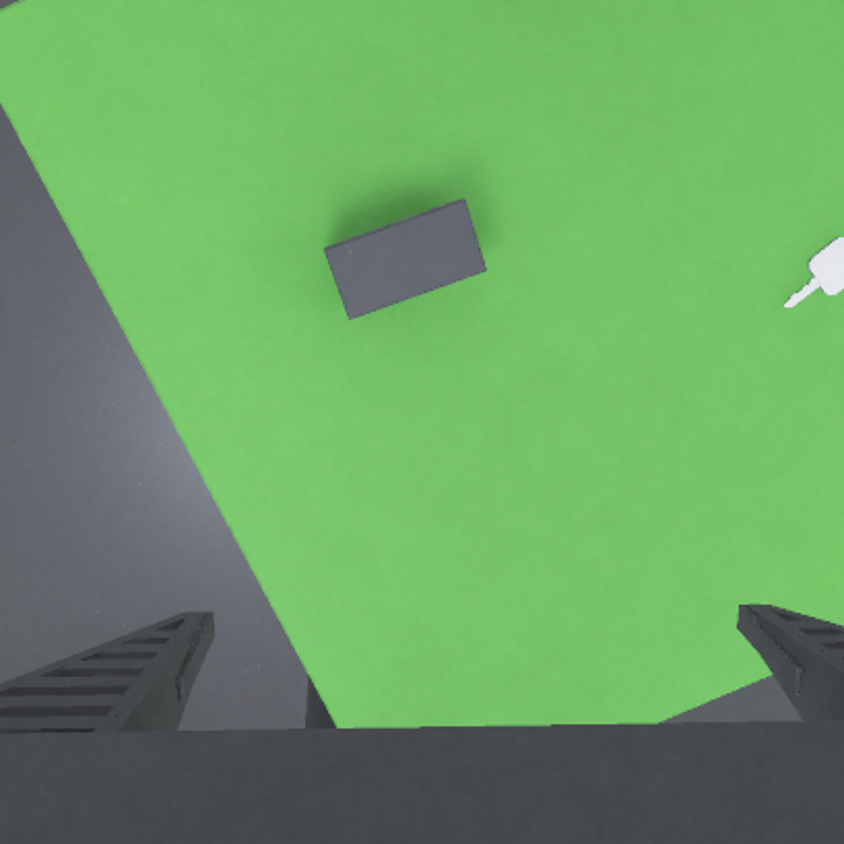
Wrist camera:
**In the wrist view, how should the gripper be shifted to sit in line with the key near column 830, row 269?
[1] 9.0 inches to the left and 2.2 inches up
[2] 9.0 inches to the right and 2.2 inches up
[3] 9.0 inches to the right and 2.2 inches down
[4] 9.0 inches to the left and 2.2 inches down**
2

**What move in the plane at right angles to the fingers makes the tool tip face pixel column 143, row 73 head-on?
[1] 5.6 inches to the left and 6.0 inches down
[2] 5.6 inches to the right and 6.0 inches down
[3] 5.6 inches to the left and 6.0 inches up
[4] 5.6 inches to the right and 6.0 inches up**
3

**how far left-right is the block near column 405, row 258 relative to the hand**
0.4 inches to the left

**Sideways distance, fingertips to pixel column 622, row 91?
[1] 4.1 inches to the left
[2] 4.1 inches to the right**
2

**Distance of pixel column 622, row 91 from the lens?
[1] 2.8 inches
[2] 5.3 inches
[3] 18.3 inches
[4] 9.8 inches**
3

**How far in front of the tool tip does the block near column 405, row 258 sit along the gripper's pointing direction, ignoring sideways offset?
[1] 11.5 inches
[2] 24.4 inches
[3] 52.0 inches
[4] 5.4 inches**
1

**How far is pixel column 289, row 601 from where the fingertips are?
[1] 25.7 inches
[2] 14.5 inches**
2

